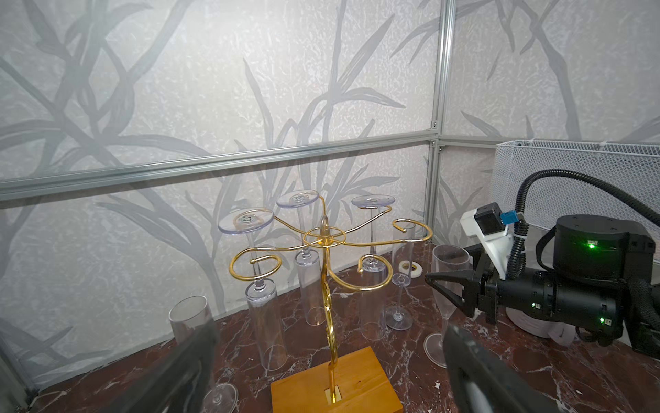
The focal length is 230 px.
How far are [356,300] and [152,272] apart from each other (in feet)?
1.711

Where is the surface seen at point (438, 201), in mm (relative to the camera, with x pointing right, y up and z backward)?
(442, 14, -932)

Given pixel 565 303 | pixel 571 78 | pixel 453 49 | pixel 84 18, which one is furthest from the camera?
pixel 453 49

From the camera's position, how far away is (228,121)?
21.73 inches

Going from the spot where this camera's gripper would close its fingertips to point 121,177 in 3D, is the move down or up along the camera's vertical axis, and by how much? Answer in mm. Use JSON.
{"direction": "up", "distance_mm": 102}

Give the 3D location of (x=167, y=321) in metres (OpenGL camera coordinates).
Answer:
(-0.417, -0.281, -0.598)

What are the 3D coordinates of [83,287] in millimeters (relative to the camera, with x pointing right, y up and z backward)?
(-530, -166, -496)

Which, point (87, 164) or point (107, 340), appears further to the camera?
point (107, 340)

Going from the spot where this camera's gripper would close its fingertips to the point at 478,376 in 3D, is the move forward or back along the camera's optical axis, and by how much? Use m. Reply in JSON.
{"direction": "back", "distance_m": 0.022}

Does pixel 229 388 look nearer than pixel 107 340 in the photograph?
Yes

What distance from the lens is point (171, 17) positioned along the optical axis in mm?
455

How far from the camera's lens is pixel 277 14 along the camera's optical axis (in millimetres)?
541

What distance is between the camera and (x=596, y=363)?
45.5 cm

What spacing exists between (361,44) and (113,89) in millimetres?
593

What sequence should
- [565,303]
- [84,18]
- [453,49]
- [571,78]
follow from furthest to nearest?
1. [453,49]
2. [571,78]
3. [84,18]
4. [565,303]

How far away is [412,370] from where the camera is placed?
0.465 metres

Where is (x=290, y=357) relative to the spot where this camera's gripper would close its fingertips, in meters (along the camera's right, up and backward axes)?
(-0.084, -0.261, -0.412)

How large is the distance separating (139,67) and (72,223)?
0.321 metres

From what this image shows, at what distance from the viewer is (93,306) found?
20.20 inches

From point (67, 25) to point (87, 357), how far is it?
640 mm

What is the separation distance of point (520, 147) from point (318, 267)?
22.79 inches

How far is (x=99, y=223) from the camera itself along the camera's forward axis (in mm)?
482

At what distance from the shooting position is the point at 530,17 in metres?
0.582

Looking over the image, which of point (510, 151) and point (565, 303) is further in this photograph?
point (510, 151)

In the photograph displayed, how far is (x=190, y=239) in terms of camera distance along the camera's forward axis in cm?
57.7

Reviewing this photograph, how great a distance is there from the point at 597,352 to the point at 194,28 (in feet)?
3.411

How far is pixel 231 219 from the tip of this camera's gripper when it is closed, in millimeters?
254
